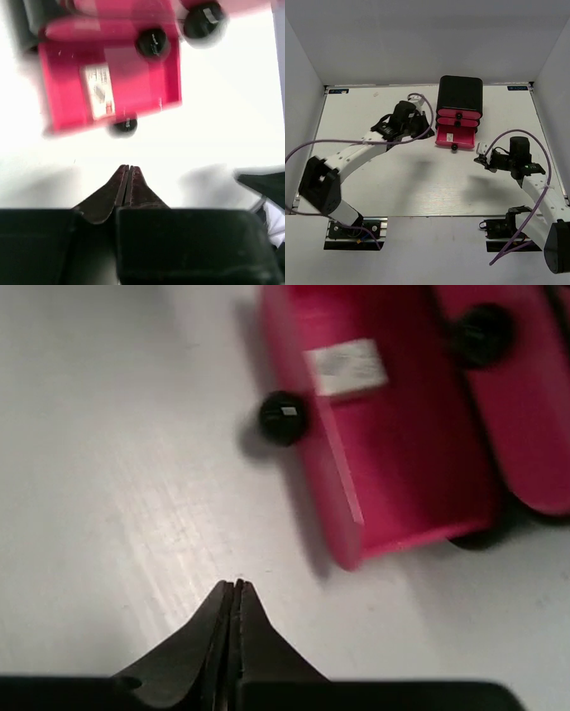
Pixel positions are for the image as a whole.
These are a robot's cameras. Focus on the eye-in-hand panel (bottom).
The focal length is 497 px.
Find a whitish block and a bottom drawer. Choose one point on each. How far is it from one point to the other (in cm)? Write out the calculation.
Whitish block: pixel (344, 367), depth ≈ 28.5 cm
Bottom drawer: pixel (407, 443), depth ≈ 30.9 cm
Offset across the image ≈ 5.9 cm
Depth offset = 30.9 - 28.5 = 2.4 cm
Total distance = √(offset across the image² + depth offset²) = √(5.9² + 2.4²) = 6.4 cm
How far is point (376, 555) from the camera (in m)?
0.254
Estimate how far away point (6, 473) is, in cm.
24.2
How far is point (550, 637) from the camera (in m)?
0.325
